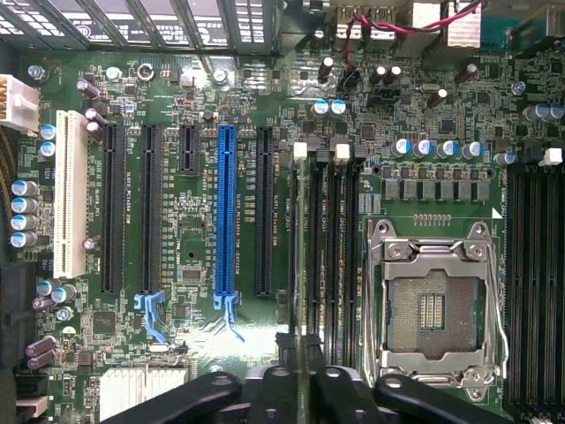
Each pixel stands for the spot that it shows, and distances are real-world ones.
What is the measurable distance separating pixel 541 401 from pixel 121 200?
10.47 inches

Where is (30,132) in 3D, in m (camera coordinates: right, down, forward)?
(-0.137, -0.045, 0.188)

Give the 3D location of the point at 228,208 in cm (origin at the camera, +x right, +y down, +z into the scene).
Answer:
(-2.9, -0.4, 19.1)

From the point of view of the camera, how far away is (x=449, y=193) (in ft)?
0.64

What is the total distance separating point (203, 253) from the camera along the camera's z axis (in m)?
0.20

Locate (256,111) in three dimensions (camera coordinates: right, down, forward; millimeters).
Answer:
(-14, -59, 197)

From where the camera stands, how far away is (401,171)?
0.20 m

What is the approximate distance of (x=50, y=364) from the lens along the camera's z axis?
0.631 ft

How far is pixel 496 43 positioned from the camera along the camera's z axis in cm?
19.9

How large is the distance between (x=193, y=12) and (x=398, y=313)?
188 mm

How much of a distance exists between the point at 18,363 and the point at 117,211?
0.10m

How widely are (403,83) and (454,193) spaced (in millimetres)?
70

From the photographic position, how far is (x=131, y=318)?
0.19 meters

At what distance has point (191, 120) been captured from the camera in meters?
0.20

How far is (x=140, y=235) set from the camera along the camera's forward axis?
19.3cm

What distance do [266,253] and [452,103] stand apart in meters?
0.14

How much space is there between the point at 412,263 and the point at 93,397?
194mm

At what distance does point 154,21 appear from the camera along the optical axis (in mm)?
167
